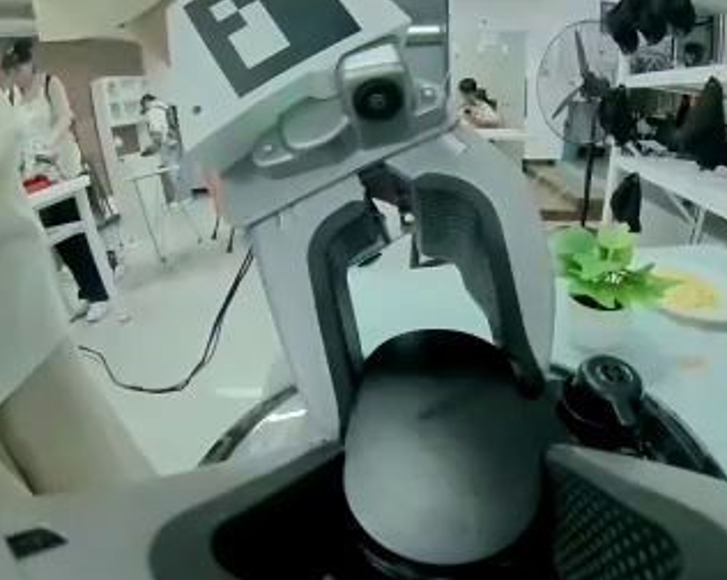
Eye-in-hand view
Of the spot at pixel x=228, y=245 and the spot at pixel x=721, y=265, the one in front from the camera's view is the spot at pixel x=721, y=265.
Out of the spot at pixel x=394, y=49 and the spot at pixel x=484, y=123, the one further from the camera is the spot at pixel x=484, y=123.
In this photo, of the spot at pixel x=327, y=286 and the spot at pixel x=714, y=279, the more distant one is the spot at pixel x=714, y=279.
